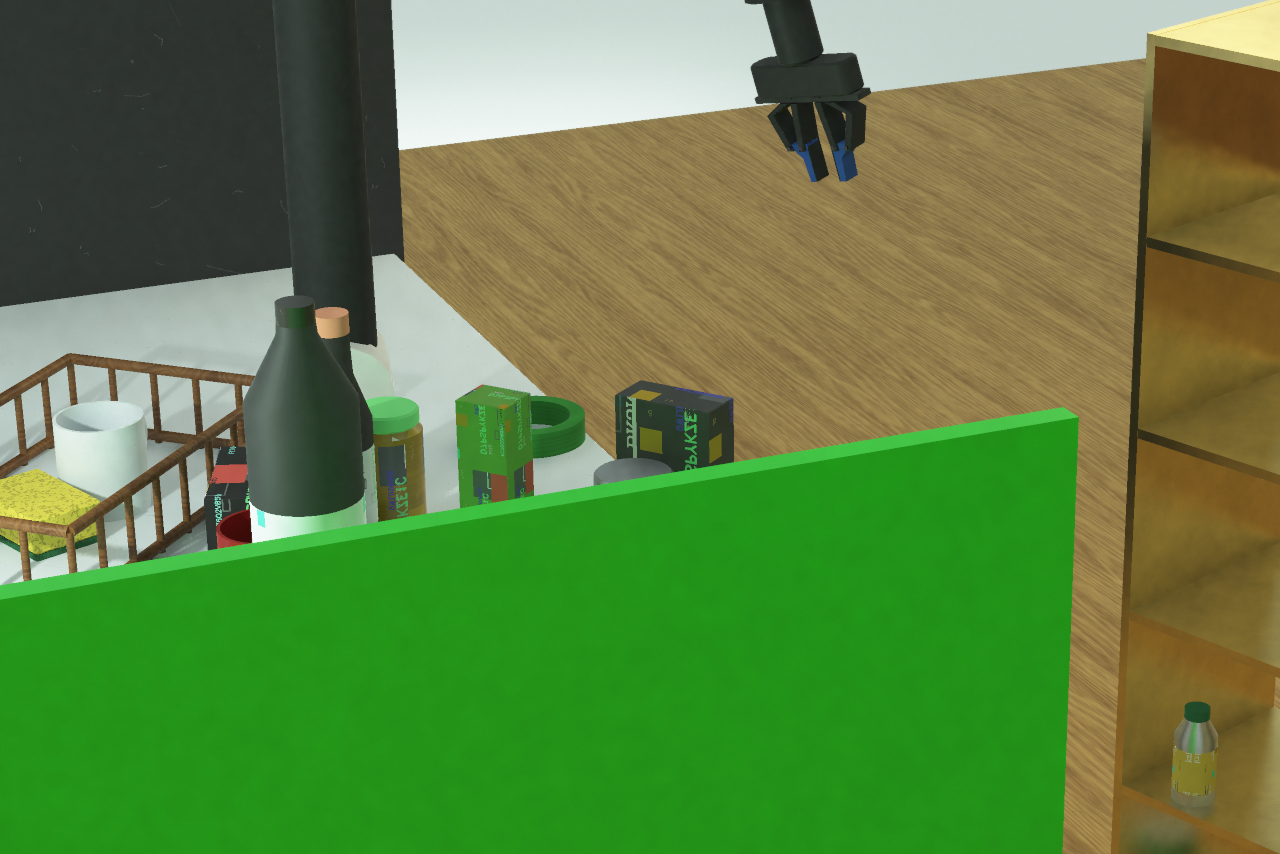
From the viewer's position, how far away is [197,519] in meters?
2.572

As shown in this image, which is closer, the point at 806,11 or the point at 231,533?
the point at 231,533

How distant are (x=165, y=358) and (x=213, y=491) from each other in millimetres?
569

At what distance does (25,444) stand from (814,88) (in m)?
0.809

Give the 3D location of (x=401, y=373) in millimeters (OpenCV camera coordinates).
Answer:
(-241, -54, 2939)

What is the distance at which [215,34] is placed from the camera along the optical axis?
315.0 cm

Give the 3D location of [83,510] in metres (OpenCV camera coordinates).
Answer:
(-0.483, 0.073, 2.531)

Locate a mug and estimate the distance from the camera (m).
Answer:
[103, 451], 2.569 m

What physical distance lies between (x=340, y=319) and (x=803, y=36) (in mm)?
480

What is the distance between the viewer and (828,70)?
99.05 inches

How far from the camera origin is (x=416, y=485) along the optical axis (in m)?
2.507

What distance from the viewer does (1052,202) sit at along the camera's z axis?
6.540 meters

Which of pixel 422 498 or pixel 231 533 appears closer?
pixel 231 533

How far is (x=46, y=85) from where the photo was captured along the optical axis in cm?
309.9

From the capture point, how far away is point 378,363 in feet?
8.336

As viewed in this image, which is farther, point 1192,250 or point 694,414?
point 1192,250

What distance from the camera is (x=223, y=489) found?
8.065 feet

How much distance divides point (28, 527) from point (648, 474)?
20.42 inches
